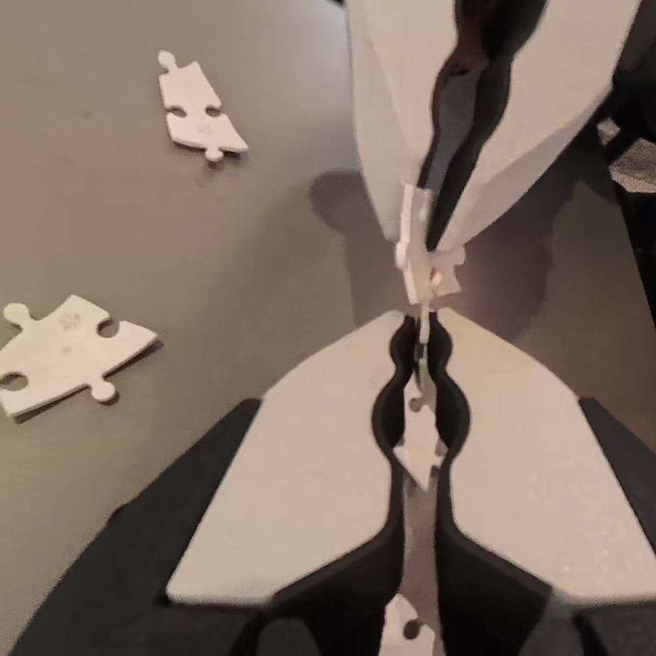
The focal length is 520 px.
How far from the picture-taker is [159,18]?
8.75 inches

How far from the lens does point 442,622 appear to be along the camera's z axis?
15.8cm

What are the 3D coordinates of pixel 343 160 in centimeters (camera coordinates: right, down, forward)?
(0.9, -6.9, 22.4)

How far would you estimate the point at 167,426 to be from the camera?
0.529 ft

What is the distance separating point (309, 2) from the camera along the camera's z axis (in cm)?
25.6

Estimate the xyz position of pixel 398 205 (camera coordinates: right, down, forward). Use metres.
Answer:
(0.017, -0.027, 0.118)

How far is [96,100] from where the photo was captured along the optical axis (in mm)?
199

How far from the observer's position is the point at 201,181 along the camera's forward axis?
19.9 cm

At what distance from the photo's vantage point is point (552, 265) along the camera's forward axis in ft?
0.790

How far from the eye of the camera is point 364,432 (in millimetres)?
87

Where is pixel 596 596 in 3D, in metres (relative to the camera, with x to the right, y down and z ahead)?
(0.033, 0.033, 0.056)

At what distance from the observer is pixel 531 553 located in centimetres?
6.2
